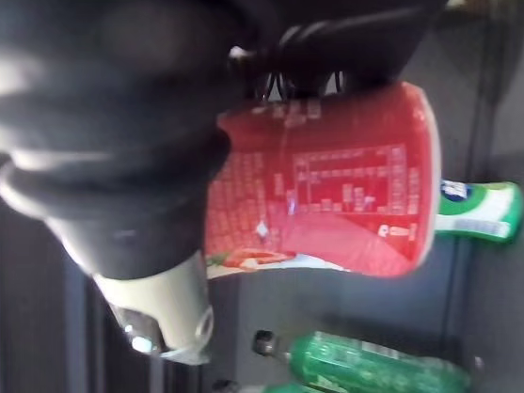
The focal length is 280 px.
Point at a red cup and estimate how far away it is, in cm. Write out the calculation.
Pixel: (331, 189)
Edge pixels: (319, 257), (330, 96)
Size in pixels = sqrt((330 - 319)^2 + (257 - 96)^2) = 161 px
Actual size ≈ 4.8 cm
Distance from the camera = focal length * actual size / size in pixels = 280 * 4.8 / 161 = 8.3 cm
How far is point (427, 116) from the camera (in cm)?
7.4
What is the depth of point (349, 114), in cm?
8.0
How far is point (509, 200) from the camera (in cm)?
21.6
